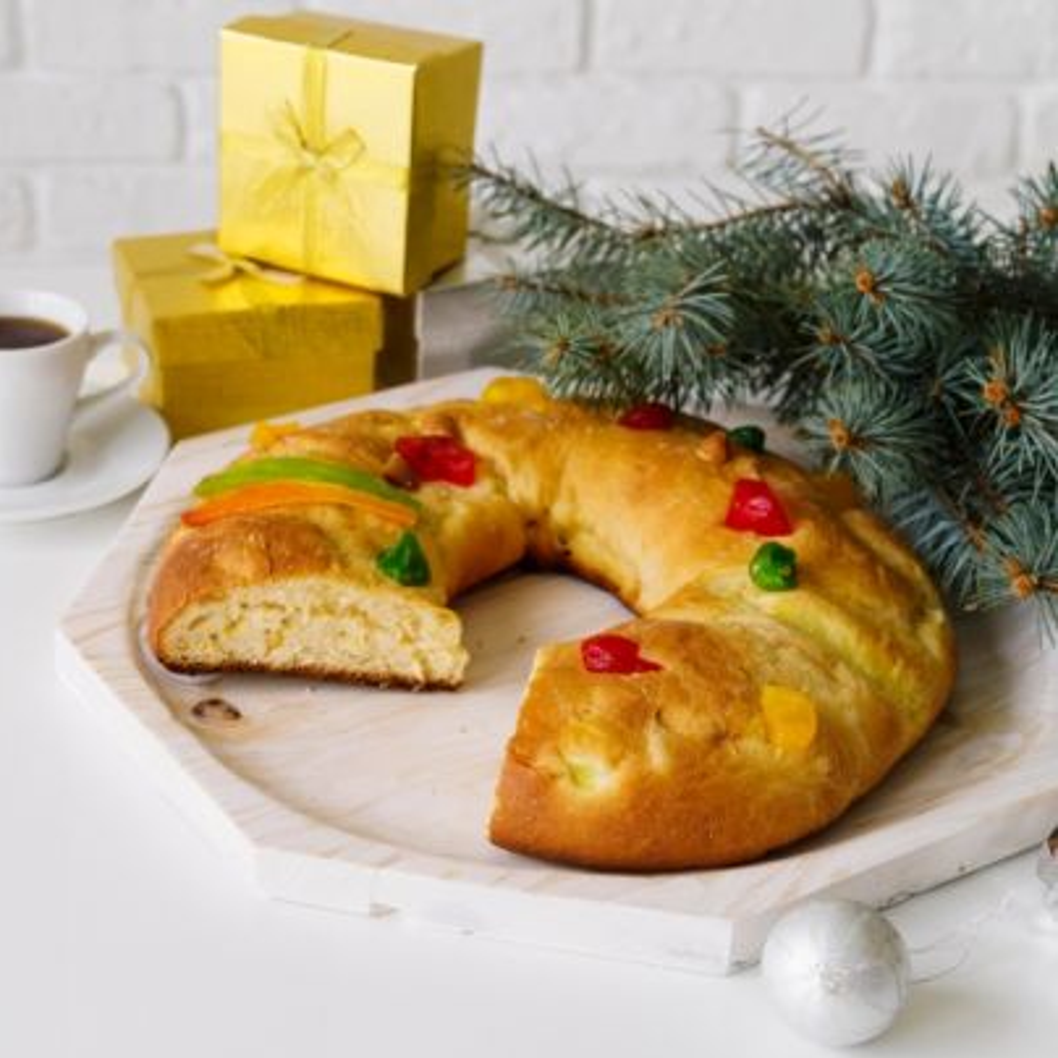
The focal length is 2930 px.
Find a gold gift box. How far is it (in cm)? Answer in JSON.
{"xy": [344, 147], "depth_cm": 119.7}
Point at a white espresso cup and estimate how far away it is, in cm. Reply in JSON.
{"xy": [17, 383], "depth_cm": 115.2}
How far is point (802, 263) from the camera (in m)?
1.145
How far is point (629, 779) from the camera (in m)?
0.947
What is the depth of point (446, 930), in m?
0.954
